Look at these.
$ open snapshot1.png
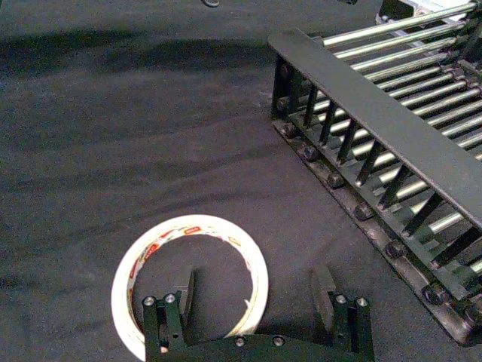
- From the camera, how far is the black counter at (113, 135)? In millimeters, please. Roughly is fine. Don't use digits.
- Two hundred seventy-eight millimetres
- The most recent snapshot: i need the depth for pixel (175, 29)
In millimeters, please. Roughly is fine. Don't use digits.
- Four hundred twenty-six millimetres
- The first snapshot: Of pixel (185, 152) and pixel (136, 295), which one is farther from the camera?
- Pixel (185, 152)
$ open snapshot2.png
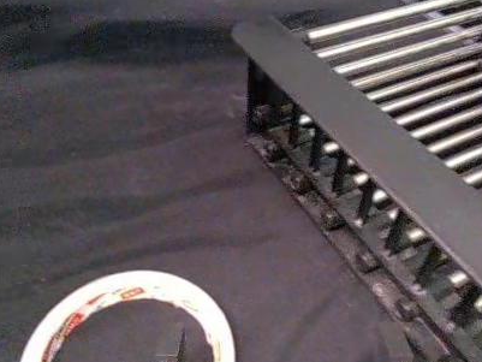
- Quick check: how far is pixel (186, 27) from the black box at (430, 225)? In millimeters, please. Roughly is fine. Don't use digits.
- Three hundred forty-eight millimetres
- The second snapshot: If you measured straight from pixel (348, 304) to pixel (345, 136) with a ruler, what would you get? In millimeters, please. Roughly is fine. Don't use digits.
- Ninety-two millimetres
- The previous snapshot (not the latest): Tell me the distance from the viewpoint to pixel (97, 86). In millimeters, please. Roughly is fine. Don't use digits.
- Three hundred thirty-one millimetres
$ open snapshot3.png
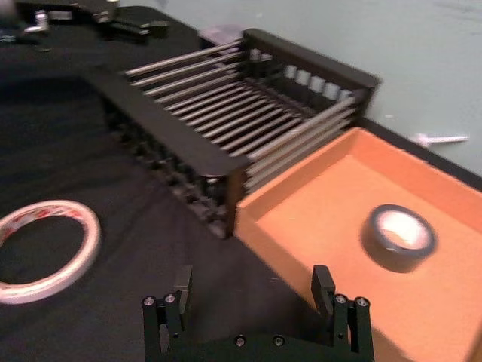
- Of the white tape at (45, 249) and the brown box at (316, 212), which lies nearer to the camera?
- The white tape
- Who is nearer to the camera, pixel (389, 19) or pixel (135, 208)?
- Pixel (135, 208)
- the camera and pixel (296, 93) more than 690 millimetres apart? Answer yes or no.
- No
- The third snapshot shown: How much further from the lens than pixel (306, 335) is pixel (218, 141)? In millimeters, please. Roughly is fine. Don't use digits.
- One hundred forty-two millimetres
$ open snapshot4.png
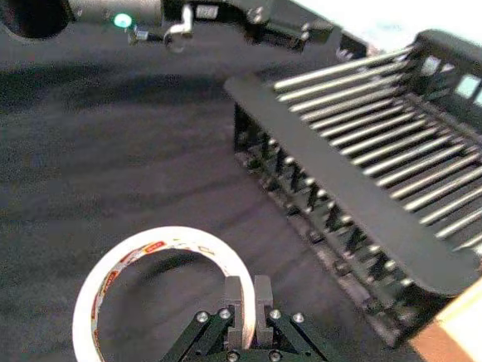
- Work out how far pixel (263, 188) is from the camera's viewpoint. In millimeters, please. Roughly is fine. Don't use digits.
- Three hundred three millimetres
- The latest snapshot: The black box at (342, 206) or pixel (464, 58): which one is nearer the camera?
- The black box at (342, 206)
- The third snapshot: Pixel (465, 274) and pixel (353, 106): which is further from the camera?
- Pixel (353, 106)
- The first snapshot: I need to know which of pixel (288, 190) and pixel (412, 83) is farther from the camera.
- Pixel (412, 83)
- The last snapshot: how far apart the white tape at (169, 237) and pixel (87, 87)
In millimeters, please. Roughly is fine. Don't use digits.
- Three hundred thirty-five millimetres
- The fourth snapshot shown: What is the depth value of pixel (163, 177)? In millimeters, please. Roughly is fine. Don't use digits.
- Three hundred seventeen millimetres
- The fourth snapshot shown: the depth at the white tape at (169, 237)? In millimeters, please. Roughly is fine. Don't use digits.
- One hundred ninety-three millimetres
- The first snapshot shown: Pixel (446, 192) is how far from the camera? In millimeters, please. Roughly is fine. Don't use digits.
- One hundred twenty-one millimetres
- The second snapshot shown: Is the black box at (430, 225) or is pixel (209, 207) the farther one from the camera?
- Pixel (209, 207)
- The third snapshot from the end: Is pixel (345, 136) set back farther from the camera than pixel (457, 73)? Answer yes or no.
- No
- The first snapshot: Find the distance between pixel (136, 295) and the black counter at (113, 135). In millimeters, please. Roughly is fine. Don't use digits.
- One hundred sixty millimetres
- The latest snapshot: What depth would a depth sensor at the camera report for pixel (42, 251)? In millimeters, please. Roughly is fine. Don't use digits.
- Two hundred fifty-five millimetres
